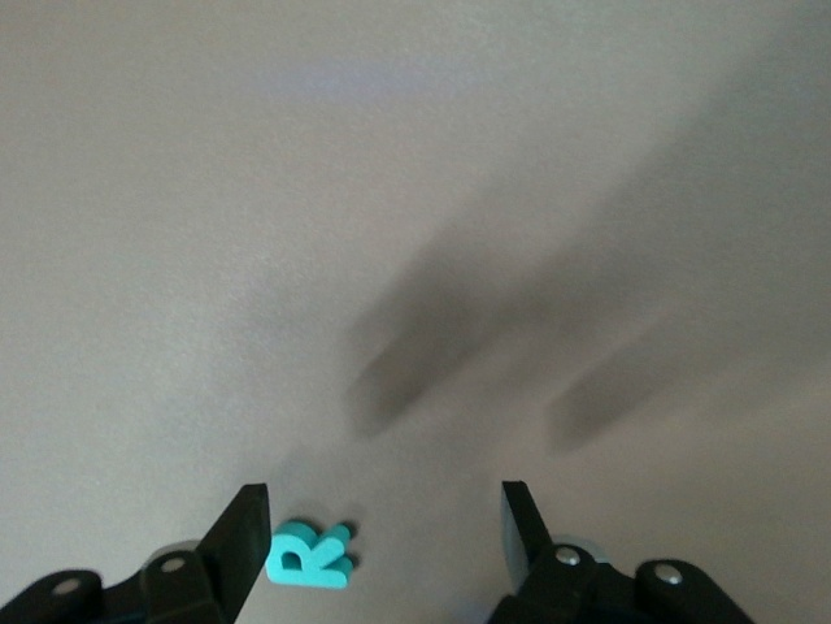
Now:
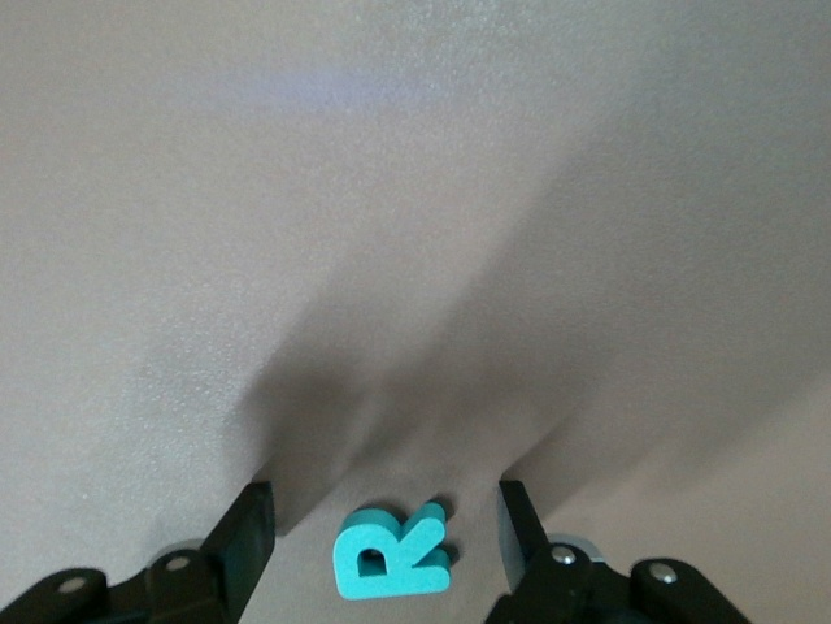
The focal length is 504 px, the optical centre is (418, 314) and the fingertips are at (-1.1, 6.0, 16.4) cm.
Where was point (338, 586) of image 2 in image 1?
[267, 573]
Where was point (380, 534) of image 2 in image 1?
[297, 543]
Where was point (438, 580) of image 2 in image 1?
[338, 579]
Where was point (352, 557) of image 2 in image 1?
[278, 555]
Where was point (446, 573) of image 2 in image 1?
[343, 576]
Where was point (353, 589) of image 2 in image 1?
[278, 576]
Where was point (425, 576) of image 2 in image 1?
[329, 575]
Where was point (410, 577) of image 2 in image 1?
[318, 575]
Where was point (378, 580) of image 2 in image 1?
[296, 573]
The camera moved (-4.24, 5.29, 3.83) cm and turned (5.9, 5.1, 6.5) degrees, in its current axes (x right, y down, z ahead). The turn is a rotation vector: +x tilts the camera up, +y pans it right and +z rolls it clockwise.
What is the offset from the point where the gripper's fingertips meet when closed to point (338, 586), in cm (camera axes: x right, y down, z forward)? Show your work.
Same point in image 1: (267, 573)
Lens distortion: small
Corrected for the turn = (267, 573) rotated by (-5.9, -5.1, -6.5) degrees = (242, 672)
Shift in x = 242 - 338 = -96 px
Pixels from centre = 242 - 418 = -176 px
Depth = (focal length * move right - pixels from centre * move ahead) / shift = (504 * (-4.24) - (-176) * 3.83) / (-96) = (-2136.96 - (-674.08)) / (-96) = -1462.88 / (-96) = 15.2 cm
Right of the camera ~ -2.5 cm
Down from the camera ~ 8.3 cm
Offset = (right, down, depth) - fingertips = (-2.5, 8.3, 15.2) - (-1.1, 6.0, 16.4) = (-1.4, 2.3, -1.2) cm
Is that point where the fingertips would close? no
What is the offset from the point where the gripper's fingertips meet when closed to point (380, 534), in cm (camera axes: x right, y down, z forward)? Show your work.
Same point in image 1: (297, 543)
Lens distortion: small
Corrected for the turn = (297, 543) rotated by (-5.9, -5.1, -6.5) degrees = (272, 632)
Shift in x = 272 - 380 = -108 px
Pixels from centre = 272 - 418 = -146 px
Depth = (focal length * move right - pixels from centre * move ahead) / shift = (504 * (-4.24) - (-146) * 3.83) / (-108) = (-2136.96 - (-559.18)) / (-108) = -1577.78 / (-108) = 14.6 cm
Right of the camera = (x - centre x) * depth / focal length = (380 - 418) * 14.6 / 504 = -1.1 cm
Down from the camera = (y - centre y) * depth / focal length = (534 - 314) * 14.6 / 504 = 6.4 cm
Offset = (right, down, depth) - fingertips = (-1.1, 6.4, 14.6) - (-1.1, 6.0, 16.4) = (0.0, 0.4, -1.8) cm
Is that point where the fingertips would close? yes
